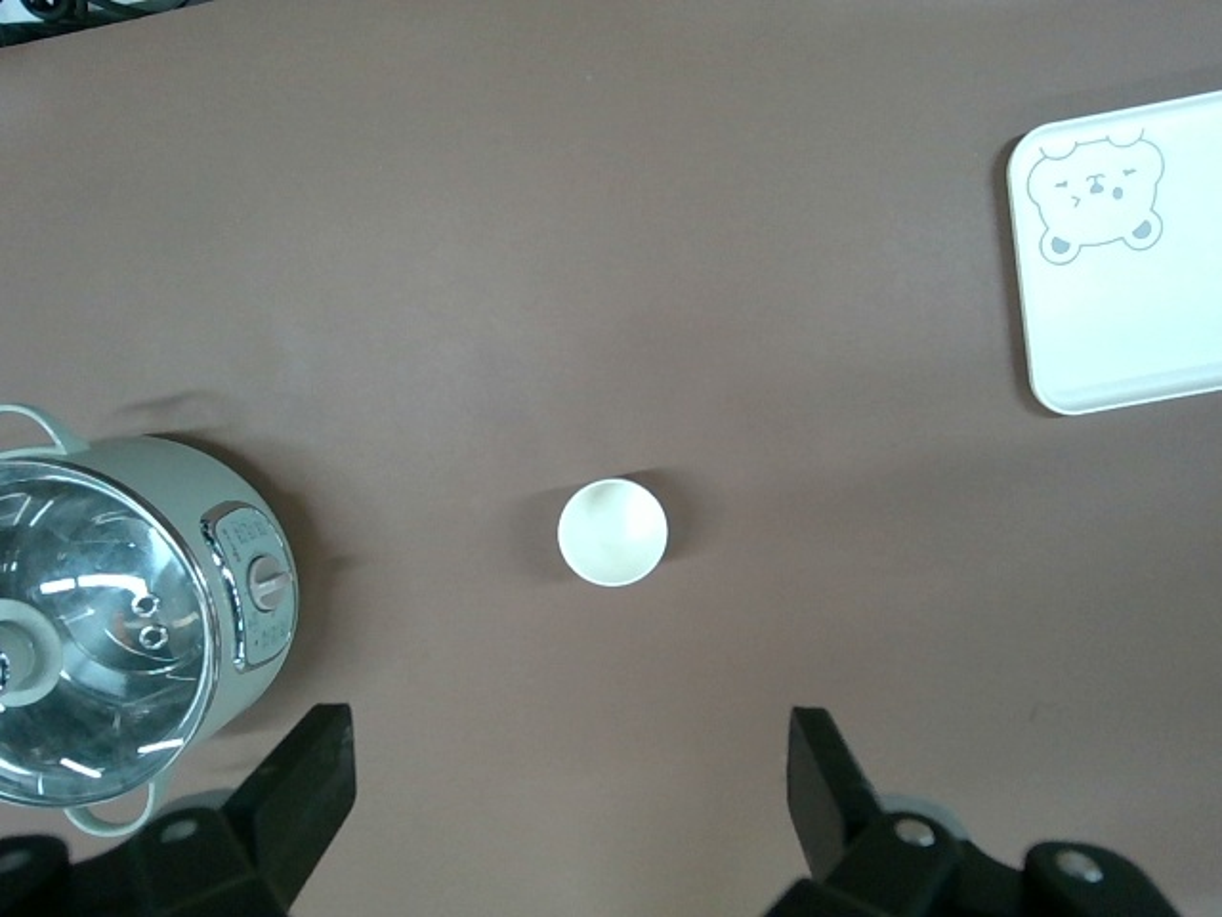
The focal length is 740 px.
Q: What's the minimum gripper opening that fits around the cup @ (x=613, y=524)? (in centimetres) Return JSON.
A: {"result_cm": 8.0}
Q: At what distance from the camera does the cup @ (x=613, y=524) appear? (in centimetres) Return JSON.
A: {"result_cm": 56.7}
